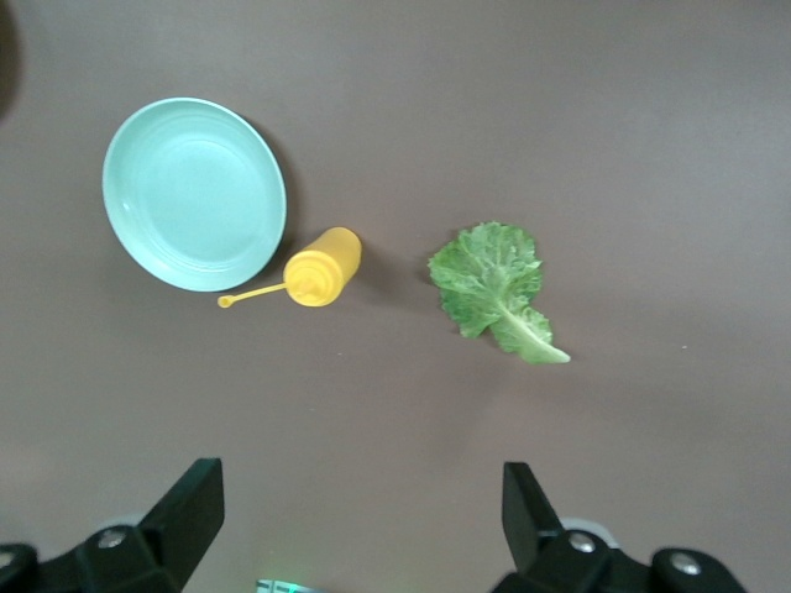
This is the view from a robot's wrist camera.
**Question:** If the green lettuce leaf tows the yellow squeeze bottle @ x=317, y=274 behind it, which way is the pair heading in the image, right or left?
(a) right
(b) left
**Answer:** a

**Question:** Suppose the yellow squeeze bottle @ x=317, y=274 stays put and the green lettuce leaf is blown toward it. Would the green lettuce leaf drift to the right in the photo?
(a) yes
(b) no
**Answer:** b

**Question:** When adding a border on one side to centre the mint green plate @ x=193, y=188, which side is left without a border, left or right?
(a) right
(b) left
**Answer:** a

